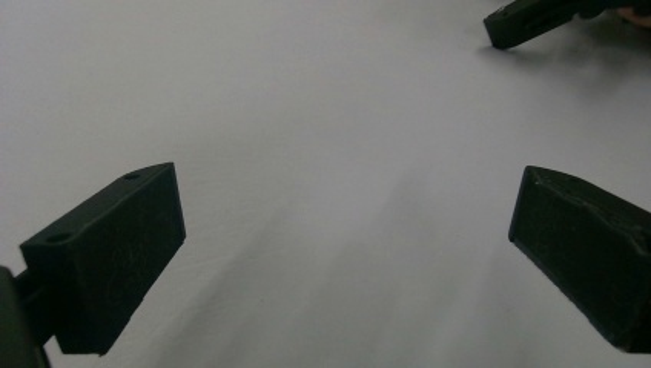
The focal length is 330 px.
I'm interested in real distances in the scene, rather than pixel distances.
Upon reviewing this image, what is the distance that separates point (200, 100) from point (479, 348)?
16.7 cm

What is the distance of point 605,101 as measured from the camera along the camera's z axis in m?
0.190

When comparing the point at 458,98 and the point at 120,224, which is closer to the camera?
the point at 120,224

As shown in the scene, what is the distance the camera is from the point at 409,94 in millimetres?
182

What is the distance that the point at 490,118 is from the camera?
0.177m

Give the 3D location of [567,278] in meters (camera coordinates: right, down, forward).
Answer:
(0.053, 0.021, 0.071)

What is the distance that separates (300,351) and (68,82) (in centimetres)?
17.8

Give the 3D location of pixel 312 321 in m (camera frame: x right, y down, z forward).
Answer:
(-0.004, 0.050, 0.120)

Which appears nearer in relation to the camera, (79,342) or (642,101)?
(79,342)

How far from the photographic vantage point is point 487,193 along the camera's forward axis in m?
0.152

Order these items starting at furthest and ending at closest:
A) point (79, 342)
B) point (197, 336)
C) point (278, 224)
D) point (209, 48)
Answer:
point (209, 48)
point (278, 224)
point (197, 336)
point (79, 342)

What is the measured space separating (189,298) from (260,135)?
7.9 cm

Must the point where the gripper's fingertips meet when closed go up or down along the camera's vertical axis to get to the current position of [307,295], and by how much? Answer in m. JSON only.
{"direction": "down", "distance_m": 0.036}

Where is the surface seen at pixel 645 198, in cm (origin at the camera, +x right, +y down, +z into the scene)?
(15.3, 0.7, 15.7)

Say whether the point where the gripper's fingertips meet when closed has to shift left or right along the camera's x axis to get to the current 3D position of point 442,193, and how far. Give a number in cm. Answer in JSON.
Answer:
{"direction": "right", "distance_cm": 4.3}

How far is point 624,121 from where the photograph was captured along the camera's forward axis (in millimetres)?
182

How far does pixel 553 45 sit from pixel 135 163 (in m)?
0.257

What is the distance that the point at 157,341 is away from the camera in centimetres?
11.3

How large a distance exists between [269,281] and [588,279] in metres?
0.097

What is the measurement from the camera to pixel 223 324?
118 mm

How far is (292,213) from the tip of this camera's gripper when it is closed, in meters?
0.038

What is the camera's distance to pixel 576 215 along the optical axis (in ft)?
0.226

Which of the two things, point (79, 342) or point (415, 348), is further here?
point (415, 348)

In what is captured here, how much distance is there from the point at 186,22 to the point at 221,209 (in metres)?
0.134

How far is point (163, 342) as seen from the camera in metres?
0.113

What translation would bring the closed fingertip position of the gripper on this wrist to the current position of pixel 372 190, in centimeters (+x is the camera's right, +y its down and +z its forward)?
(1.1, -0.3, 3.7)

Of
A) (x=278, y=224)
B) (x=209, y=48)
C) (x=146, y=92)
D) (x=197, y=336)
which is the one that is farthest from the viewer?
(x=209, y=48)
